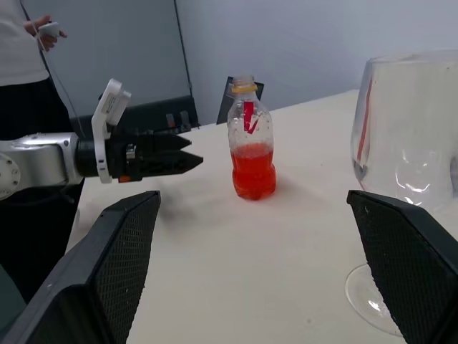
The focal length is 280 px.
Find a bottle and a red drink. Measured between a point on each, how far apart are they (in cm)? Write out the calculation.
Bottle: pixel (248, 117), depth ≈ 32.9 cm
Red drink: pixel (253, 175), depth ≈ 35.6 cm
Gap in the image plane ≈ 6.8 cm
Depth gap = 35.6 - 32.9 = 2.7 cm
Straight-line distance = √(gap in the image plane² + depth gap²) = √(6.8² + 2.7²) = 7.3 cm
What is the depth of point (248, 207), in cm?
35.8
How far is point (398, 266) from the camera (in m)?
0.074
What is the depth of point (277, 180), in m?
0.408
